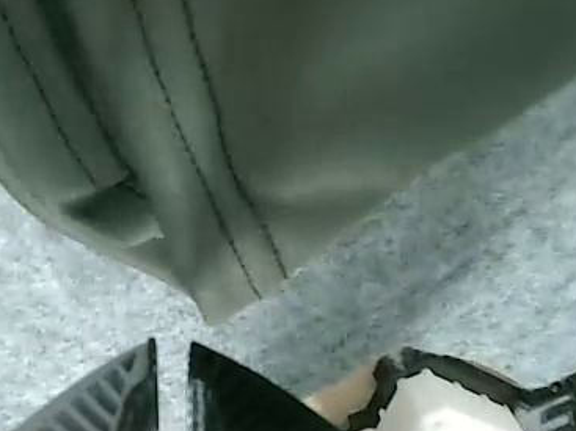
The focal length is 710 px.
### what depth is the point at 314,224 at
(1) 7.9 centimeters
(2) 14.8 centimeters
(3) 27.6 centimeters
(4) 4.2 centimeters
2

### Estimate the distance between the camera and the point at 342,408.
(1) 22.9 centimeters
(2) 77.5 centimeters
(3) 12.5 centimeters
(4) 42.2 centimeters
1

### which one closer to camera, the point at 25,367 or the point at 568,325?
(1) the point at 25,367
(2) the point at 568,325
1

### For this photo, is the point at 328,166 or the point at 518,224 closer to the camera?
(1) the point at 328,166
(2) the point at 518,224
1

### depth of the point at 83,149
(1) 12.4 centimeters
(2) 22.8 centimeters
1

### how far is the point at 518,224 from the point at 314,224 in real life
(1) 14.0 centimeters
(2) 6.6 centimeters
2

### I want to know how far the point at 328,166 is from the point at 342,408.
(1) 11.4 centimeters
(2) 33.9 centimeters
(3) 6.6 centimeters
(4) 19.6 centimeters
1

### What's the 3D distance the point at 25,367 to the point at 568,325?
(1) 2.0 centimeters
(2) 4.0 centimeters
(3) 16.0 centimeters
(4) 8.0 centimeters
3

